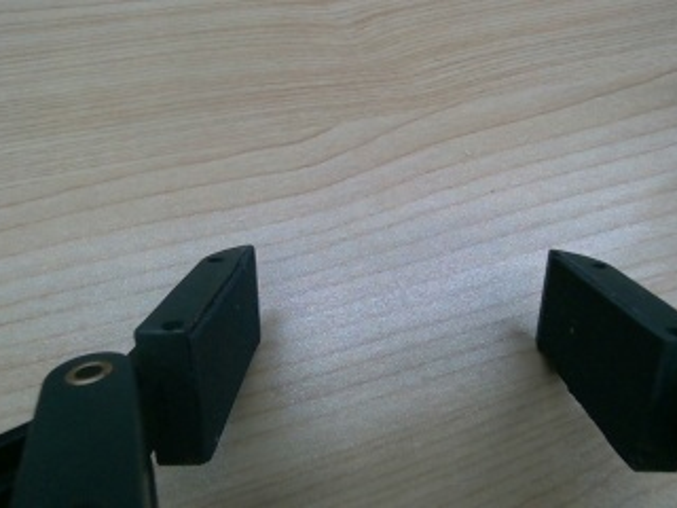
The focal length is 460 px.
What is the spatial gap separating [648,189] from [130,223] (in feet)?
0.47

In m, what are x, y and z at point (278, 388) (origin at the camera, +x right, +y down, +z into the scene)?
(-0.013, 0.030, 0.102)

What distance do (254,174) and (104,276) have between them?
1.85 inches

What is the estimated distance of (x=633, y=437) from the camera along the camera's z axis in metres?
0.07

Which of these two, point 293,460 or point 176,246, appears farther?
point 176,246

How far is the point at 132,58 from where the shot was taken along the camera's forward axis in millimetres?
157

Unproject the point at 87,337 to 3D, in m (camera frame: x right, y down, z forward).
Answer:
(-0.058, 0.019, 0.109)

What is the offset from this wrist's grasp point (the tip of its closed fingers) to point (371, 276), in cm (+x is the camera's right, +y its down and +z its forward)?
(-0.6, -0.2, 0.2)

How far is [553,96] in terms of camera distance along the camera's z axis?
144 millimetres

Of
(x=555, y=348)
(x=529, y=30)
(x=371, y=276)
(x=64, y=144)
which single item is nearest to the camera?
(x=555, y=348)

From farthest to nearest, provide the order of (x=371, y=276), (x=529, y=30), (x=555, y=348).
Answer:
(x=529, y=30)
(x=371, y=276)
(x=555, y=348)

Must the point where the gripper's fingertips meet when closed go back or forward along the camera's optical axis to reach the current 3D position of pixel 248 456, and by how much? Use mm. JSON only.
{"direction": "back", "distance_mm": 18}

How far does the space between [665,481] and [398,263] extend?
7.1 cm

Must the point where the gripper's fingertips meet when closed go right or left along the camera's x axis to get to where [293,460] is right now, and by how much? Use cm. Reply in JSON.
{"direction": "left", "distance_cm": 2.3}

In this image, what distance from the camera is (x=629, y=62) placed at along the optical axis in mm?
151

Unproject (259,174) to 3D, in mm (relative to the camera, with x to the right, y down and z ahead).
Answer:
(-22, -22, 131)

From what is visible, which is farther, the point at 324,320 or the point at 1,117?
the point at 1,117

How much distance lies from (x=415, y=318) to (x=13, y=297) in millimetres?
98

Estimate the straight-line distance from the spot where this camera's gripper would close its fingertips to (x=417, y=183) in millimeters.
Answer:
33

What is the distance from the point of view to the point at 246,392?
102mm

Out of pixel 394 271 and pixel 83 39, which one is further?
pixel 83 39

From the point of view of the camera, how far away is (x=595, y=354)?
0.243 ft

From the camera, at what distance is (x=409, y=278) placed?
114 millimetres

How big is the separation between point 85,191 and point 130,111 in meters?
0.03

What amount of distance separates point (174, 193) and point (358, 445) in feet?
0.27

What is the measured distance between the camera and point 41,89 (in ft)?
0.49

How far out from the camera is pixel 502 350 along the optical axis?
0.10 metres
